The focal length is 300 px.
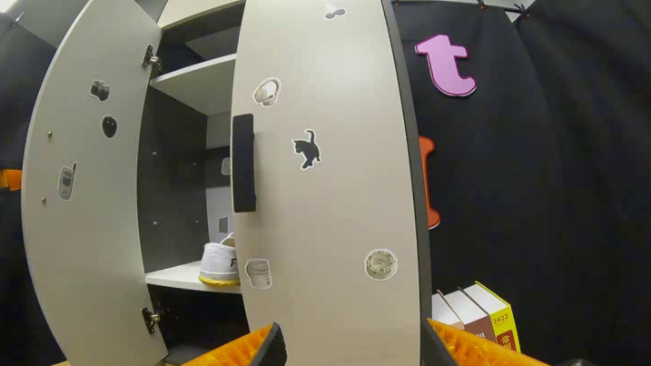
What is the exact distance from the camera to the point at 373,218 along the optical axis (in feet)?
1.197

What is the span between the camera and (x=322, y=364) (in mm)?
357

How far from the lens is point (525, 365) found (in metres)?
0.071

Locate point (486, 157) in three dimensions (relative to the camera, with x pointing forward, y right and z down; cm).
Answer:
(75.5, 46.9, -8.7)

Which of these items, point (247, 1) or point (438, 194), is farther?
point (438, 194)

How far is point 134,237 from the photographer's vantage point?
0.460 metres

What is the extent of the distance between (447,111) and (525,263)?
0.576 m

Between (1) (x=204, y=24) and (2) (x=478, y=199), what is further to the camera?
(2) (x=478, y=199)

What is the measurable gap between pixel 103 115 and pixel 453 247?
898 millimetres

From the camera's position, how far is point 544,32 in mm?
680

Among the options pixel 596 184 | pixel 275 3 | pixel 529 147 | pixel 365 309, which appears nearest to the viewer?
pixel 365 309

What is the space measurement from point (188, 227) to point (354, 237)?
18.88 inches

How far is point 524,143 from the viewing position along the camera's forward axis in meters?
0.727

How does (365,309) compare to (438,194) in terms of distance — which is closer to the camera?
(365,309)

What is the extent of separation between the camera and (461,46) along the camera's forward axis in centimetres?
81.8

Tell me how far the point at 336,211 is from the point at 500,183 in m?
0.611

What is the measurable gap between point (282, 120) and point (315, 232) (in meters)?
0.182

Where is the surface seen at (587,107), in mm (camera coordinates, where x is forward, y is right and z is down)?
(556, 755, -259)

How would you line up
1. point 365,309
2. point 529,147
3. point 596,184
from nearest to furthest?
point 365,309 → point 596,184 → point 529,147

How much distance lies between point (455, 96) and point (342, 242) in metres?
0.694

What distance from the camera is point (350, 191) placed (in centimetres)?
37.4

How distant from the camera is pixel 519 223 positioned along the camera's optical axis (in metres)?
0.699

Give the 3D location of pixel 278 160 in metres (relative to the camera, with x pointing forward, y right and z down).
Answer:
(0.395, -0.065, -0.035)
